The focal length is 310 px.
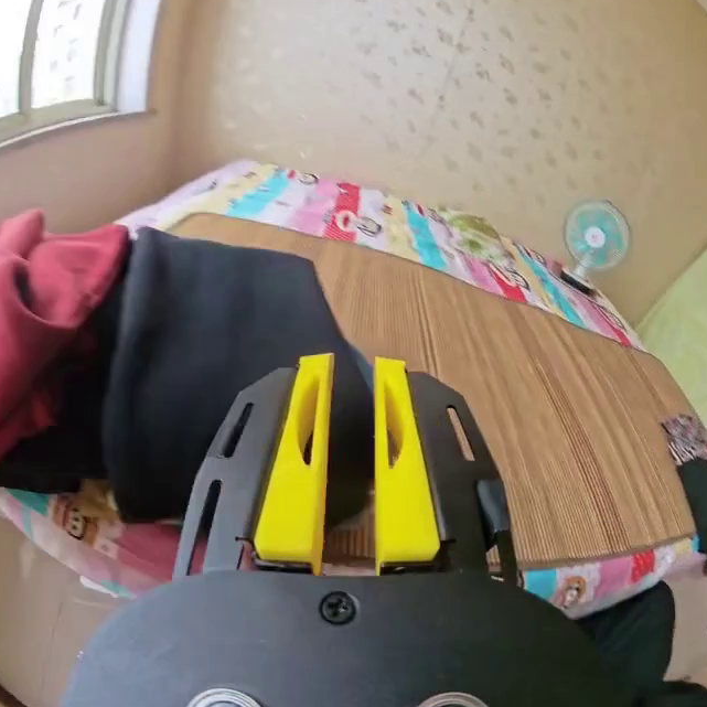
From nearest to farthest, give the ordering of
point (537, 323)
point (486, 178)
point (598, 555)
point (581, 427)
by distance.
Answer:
point (598, 555) < point (581, 427) < point (537, 323) < point (486, 178)

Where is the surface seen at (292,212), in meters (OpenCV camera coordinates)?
(-0.216, -0.505, 1.044)

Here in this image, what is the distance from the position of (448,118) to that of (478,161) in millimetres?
274

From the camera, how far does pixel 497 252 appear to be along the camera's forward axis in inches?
51.82

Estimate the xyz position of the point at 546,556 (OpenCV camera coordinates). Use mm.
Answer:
(302, 312, 367)

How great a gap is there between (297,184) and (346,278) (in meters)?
0.827

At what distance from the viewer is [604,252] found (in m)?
1.264

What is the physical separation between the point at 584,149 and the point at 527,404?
1630 millimetres

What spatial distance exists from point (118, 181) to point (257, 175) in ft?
2.280

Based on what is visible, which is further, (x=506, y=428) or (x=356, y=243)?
(x=356, y=243)

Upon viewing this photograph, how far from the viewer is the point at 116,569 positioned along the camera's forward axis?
242 millimetres

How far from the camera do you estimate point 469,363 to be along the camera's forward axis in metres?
0.676

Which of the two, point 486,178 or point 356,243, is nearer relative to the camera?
point 356,243

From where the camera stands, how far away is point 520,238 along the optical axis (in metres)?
1.623

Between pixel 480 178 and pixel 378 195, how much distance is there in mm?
563

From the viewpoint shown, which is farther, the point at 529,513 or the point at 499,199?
the point at 499,199

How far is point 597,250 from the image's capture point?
1.293m

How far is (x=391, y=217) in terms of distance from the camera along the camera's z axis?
4.187 ft

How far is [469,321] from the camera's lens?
0.818 meters

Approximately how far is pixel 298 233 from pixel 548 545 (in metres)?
0.992

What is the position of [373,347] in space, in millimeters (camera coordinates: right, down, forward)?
(39, -11, 614)

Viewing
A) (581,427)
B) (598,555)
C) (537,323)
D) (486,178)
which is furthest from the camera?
(486,178)

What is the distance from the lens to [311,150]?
1434 millimetres
